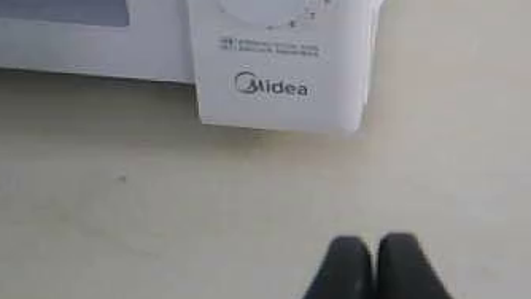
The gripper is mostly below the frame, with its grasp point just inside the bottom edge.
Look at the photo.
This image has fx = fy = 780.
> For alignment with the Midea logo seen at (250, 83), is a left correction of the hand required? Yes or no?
Yes
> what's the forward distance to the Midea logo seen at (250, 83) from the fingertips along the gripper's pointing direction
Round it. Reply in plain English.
About 25 cm along the axis.
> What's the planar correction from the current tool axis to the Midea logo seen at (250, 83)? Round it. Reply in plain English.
Go 6 cm to the left and 6 cm down.
